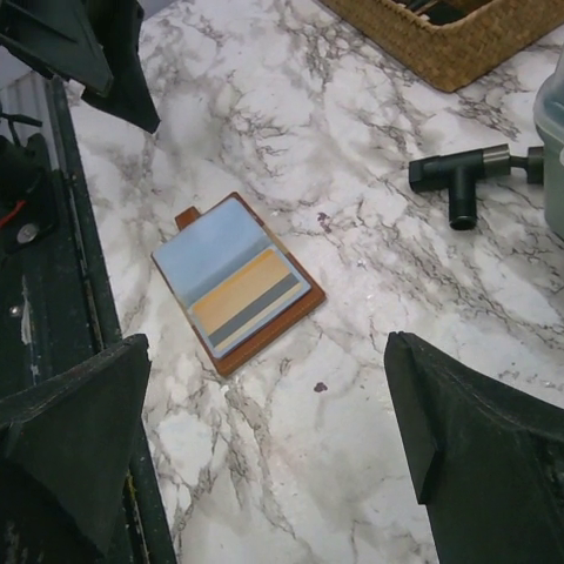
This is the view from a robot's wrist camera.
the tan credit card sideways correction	left by 0.4 inches
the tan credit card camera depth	14.9 inches
